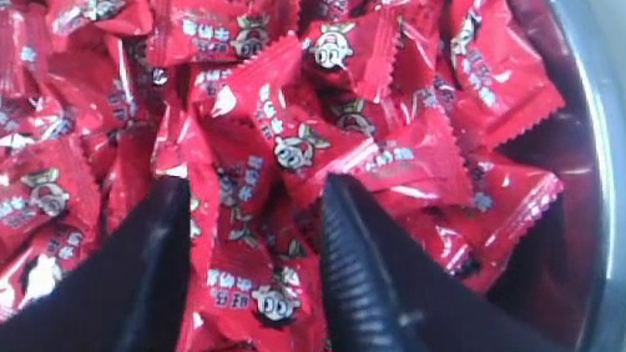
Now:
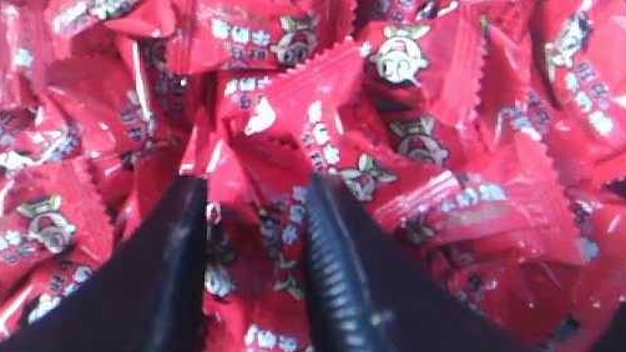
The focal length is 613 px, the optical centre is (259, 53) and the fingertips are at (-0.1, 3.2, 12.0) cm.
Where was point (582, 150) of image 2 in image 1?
[478, 121]
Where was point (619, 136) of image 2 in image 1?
[500, 107]
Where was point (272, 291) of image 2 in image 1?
[229, 237]
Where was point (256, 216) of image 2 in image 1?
[217, 176]
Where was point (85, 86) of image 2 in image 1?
[79, 74]
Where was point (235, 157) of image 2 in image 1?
[201, 133]
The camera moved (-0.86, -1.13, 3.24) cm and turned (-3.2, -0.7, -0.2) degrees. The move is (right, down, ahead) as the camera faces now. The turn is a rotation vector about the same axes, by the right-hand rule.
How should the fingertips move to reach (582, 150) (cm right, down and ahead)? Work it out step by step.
Same point in image 1: (478, 121)
Lens distortion: small
With the camera's turn undone = (478, 121) rotated by (3.2, 0.7, 0.2) degrees = (485, 88)
Shift in x = 485 - 582 = -97 px
Pixels from centre = 485 - 259 = 226 px
Depth = (focal length × move right - pixels from centre × move ahead) / shift = (613 × (-0.86) - 226 × 3.24) / (-97) = (-527.18 - 732.24) / (-97) = -1259.42 / (-97) = 13.0 cm
Right of the camera = (x - centre x) × depth / focal length = (582 - 259) × 13.0 / 613 = 6.8 cm
Down from the camera = (y - centre y) × depth / focal length = (150 - 53) × 13.0 / 613 = 2.1 cm
From the fingertips = (right, down, depth) - fingertips = (6.8, 2.1, 13.0) - (-0.1, 3.2, 12.0) = (6.9, -1.1, 1.0) cm
Between the fingers? no
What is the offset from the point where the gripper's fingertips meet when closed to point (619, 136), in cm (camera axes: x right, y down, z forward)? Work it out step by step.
Same point in image 1: (500, 107)
Lens distortion: small
With the camera's turn undone = (500, 107) rotated by (3.2, 0.7, 0.2) degrees = (508, 74)
Shift in x = 508 - 619 = -111 px
Pixels from centre = 508 - 259 = 249 px
Depth = (focal length × move right - pixels from centre × move ahead) / shift = (613 × (-0.86) - 249 × 3.24) / (-111) = (-527.18 - 806.76) / (-111) = -1333.94 / (-111) = 12.0 cm
Right of the camera = (x - centre x) × depth / focal length = (619 - 259) × 12.0 / 613 = 7.0 cm
Down from the camera = (y - centre y) × depth / focal length = (136 - 53) × 12.0 / 613 = 1.6 cm
From the fingertips = (right, down, depth) - fingertips = (7.0, 1.6, 12.0) - (-0.1, 3.2, 12.0) = (7.1, -1.6, 0.0) cm
Between the fingers? no
